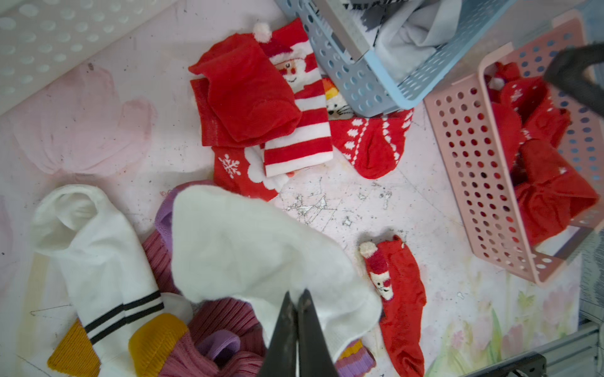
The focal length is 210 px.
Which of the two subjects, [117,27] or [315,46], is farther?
[315,46]

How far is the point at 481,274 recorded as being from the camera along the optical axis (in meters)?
0.366

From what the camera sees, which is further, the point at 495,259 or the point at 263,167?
the point at 495,259

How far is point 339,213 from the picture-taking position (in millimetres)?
282

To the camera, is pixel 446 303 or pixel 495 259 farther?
pixel 446 303

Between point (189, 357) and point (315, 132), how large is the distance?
21.6 centimetres

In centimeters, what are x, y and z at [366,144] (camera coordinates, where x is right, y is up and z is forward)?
(8.7, 4.7, 26.9)

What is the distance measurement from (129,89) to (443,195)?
42.7 cm

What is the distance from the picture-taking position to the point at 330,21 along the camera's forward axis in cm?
18.4

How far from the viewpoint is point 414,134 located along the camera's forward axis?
1.024 ft

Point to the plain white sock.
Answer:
(255, 248)

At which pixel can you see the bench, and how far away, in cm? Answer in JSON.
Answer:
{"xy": [343, 202], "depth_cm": 28.3}

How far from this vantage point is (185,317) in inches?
8.89

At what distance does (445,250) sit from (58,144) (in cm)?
49.8

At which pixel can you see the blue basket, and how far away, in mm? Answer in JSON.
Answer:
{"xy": [360, 81], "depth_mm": 224}

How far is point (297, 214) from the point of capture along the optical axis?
265 mm

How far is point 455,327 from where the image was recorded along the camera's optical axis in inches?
13.86

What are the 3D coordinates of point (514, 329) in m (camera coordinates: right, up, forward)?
(0.407, -0.257, 0.397)

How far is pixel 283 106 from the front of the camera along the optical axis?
0.198 meters

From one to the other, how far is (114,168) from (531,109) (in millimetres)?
525

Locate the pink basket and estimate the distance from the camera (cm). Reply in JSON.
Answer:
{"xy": [474, 163], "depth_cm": 28.3}
